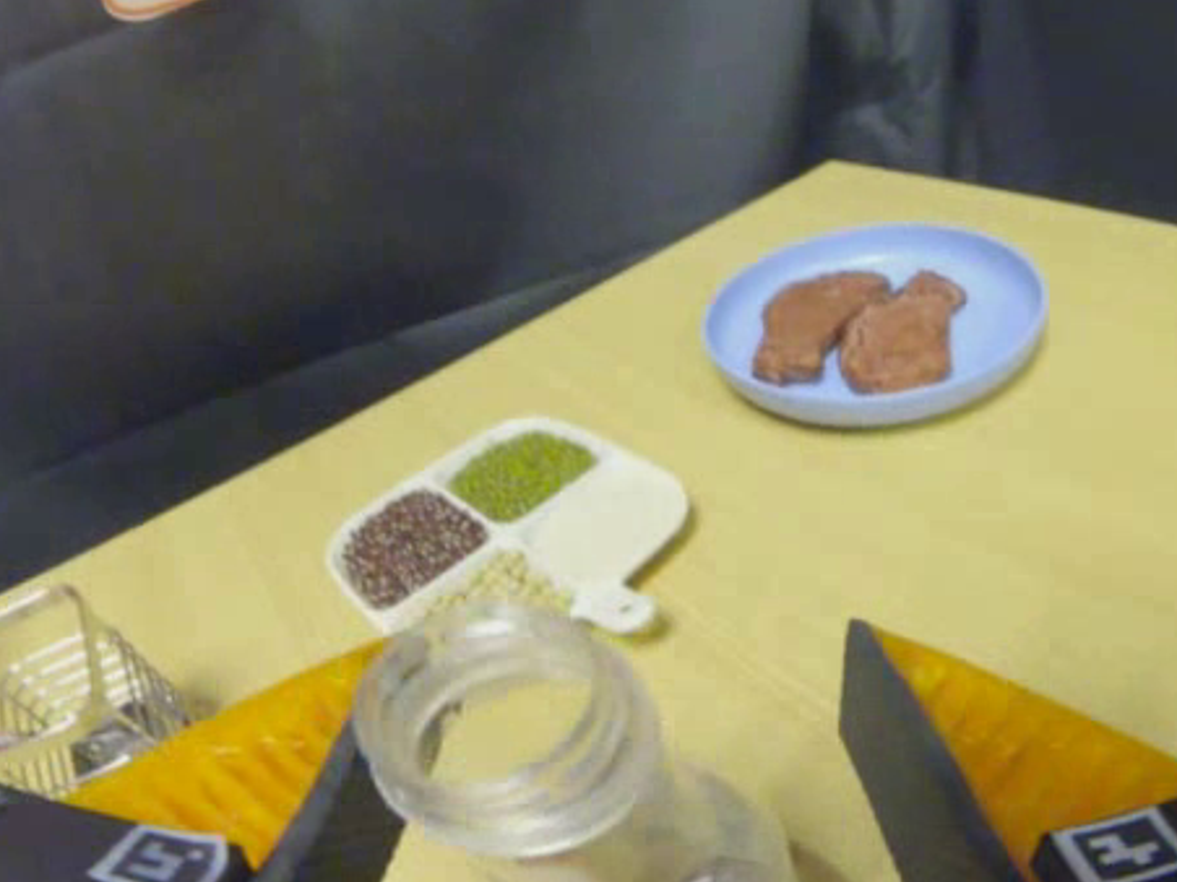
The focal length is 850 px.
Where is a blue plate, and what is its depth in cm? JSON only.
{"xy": [881, 248], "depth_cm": 55.1}
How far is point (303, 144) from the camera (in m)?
0.59
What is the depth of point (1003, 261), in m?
0.50
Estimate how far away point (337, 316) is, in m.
0.64
